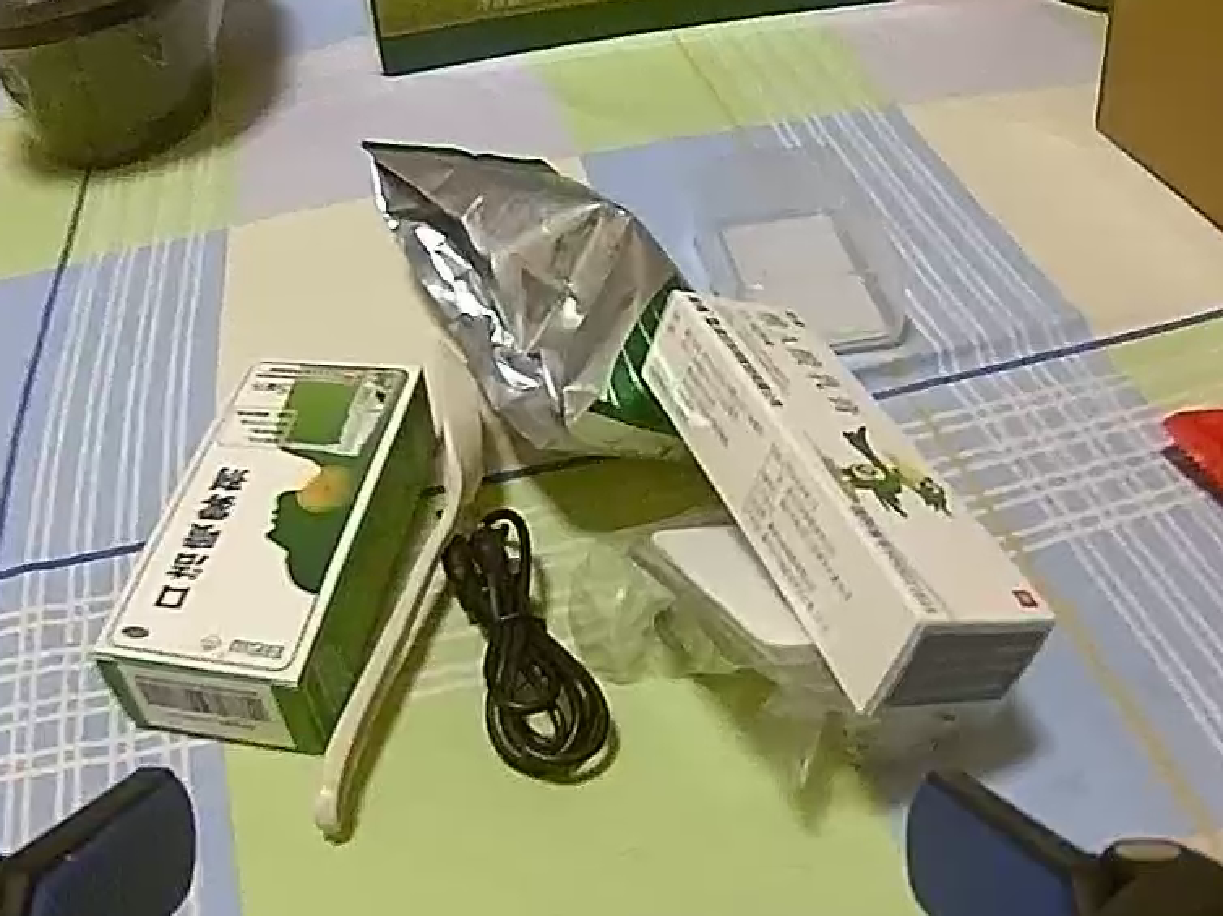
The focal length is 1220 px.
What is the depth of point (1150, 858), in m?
0.09
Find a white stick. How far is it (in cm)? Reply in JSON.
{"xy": [401, 629], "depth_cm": 29.7}
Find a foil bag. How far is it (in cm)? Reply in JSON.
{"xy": [531, 305], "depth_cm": 35.5}
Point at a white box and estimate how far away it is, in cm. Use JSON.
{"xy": [839, 500], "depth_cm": 24.3}
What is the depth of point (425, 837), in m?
0.27
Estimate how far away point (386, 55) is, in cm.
54.5
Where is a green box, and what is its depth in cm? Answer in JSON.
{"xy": [271, 581], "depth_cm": 28.9}
